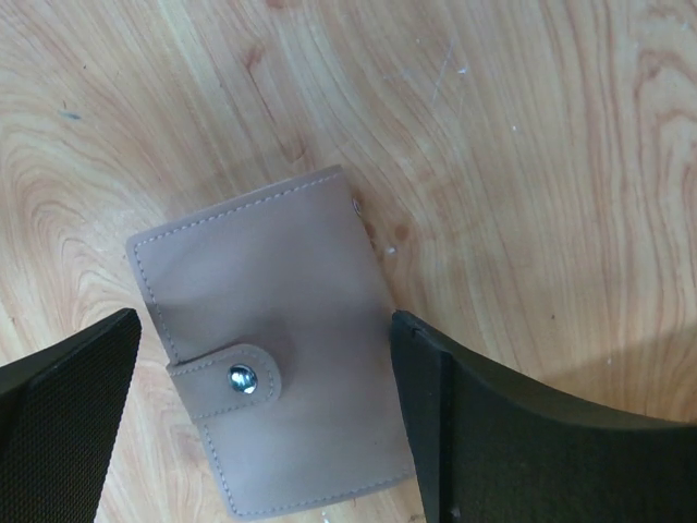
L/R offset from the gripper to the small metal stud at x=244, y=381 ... 0.6 centimeters left
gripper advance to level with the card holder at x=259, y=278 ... 0.8 centimeters
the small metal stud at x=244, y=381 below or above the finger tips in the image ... below
